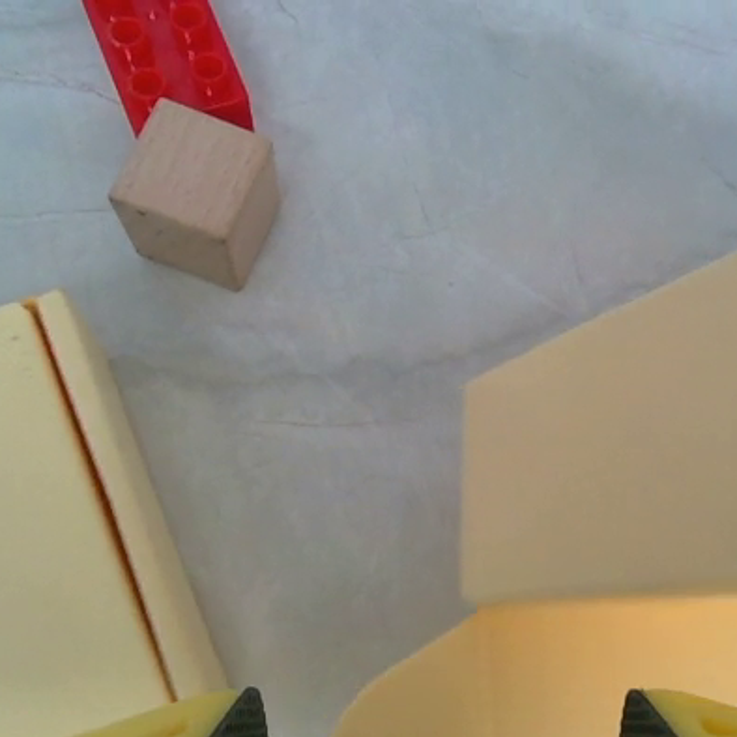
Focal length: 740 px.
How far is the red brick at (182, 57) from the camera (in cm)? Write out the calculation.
Actual size ≈ 3.2 cm
Endpoints: (114, 85), (225, 41)
Apparent size = √((225 - 114)² + (85 - 41)²) = 119 px
Distance = focal length × actual size / apparent size = 740 × 3.2 / 119 = 19.9 cm
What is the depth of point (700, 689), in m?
0.19
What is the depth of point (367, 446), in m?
0.20
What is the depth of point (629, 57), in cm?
23.7
